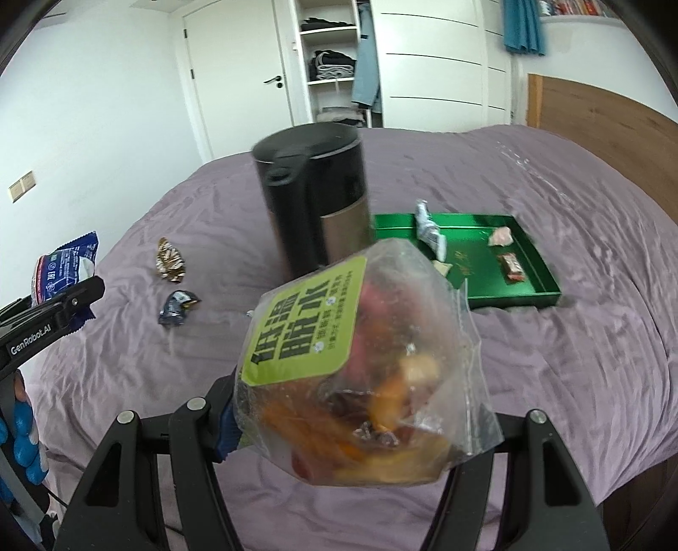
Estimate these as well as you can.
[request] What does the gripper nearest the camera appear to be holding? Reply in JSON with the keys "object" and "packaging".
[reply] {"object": "bag of mixed red, orange and yellow contents", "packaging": "clear plastic"}
[request] Could you figure out which of the dark blue wrapper @ (178, 305) and the spot at pixel (399, 137) is farther away?
[reply] the spot at pixel (399, 137)
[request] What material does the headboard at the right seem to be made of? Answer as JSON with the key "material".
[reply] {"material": "wood"}
[request] Depth estimate for the spot at pixel (115, 276), please. In millimetres, please.
[reply] 476 millimeters
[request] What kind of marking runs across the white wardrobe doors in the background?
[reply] Thin dark horizontal lines
[request] Is the green label @ (308, 325) less than 50 millimeters away from where the picture was taken? True or false?
[reply] false
[request] Estimate how far from the lens the spot @ (169, 264) is. In millimetres, please.
[reply] 421 millimeters
